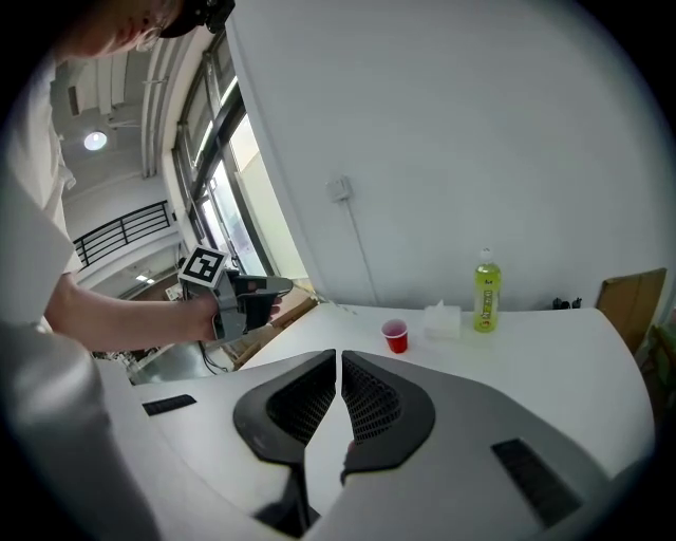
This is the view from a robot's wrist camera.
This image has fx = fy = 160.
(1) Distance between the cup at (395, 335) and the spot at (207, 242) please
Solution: 360.0 cm
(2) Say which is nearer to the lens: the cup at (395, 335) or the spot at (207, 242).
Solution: The cup at (395, 335)
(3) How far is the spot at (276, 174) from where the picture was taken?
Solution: 70.6 cm
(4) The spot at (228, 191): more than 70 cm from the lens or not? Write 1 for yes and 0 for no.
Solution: 1
